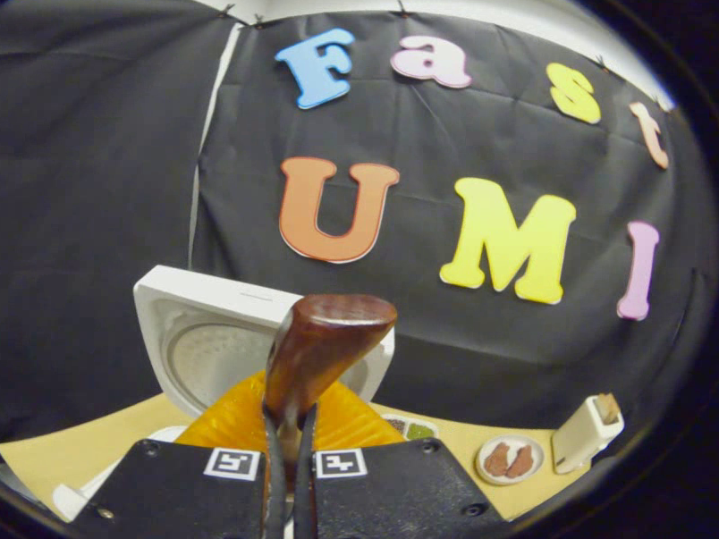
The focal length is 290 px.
Q: Seen from the camera, which is farther off, the cooker lid seen at 190,333 or point 268,406?
A: the cooker lid seen at 190,333
Q: Find which of point 474,433 and the spoon seen at 325,338 lies farther from the camera.
A: point 474,433
Q: depth from camera for point 251,118
A: 77.0 centimeters
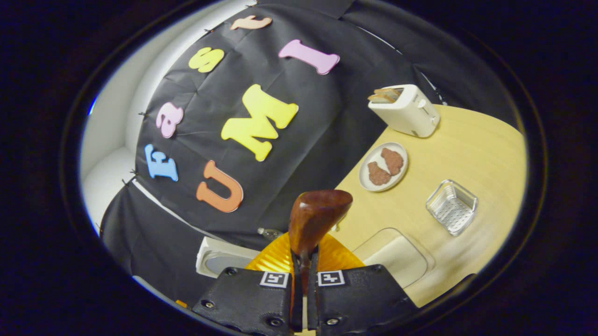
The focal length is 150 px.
Q: Seen from the camera, which is farther off, the wooden spoon seen at 317,217 or the white toaster seen at 404,109?
A: the white toaster
Q: Find which of point 357,204 and the small bottle seen at 268,232 lies farther from the camera.
A: the small bottle seen at 268,232
Q: depth from camera for point 384,161
A: 49.1 centimeters
